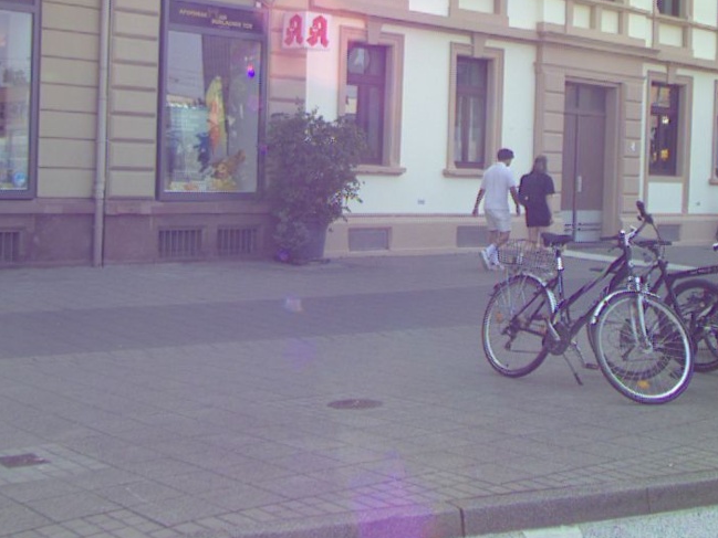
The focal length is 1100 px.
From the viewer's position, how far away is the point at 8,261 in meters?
13.4

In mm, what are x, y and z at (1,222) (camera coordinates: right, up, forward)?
(-4450, 547, 13325)

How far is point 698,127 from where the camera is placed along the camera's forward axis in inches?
953

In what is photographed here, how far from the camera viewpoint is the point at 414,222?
18.2 m

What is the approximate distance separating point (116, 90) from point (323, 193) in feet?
10.8

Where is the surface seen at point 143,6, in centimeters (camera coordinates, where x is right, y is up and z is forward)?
(-289, 339, 1431)

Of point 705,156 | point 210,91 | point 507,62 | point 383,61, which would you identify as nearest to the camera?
point 210,91

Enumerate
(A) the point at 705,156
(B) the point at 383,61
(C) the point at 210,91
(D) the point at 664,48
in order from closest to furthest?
(C) the point at 210,91 < (B) the point at 383,61 < (D) the point at 664,48 < (A) the point at 705,156

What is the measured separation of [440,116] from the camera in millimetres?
18660

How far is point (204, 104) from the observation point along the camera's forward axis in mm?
15838

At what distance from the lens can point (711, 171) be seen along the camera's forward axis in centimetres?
2474

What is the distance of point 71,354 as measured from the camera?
26.6 ft

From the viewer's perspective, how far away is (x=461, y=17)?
18548 mm

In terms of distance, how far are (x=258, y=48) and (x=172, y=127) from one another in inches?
67.0

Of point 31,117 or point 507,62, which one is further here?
point 507,62

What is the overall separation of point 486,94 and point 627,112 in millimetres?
3862

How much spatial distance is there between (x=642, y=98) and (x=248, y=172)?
382 inches

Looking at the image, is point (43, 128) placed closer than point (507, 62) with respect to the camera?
Yes

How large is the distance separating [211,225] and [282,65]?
2.59m

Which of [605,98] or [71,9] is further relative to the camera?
[605,98]

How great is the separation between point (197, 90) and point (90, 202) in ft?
15.0

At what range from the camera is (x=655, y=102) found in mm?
23121

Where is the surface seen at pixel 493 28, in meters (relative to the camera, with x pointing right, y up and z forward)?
(2.32, 4.04, 19.10)
